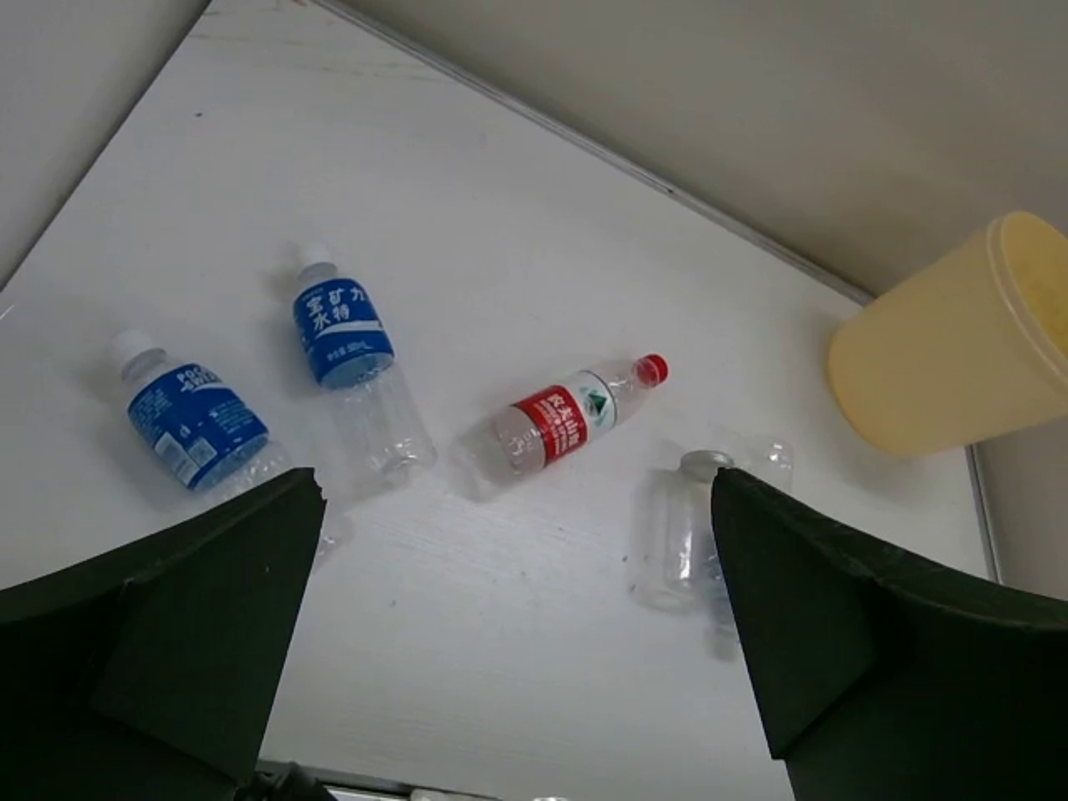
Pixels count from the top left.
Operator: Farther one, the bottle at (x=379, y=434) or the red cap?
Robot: red cap
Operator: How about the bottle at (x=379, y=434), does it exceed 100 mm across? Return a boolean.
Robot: false
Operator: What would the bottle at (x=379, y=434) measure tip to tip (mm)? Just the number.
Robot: 213
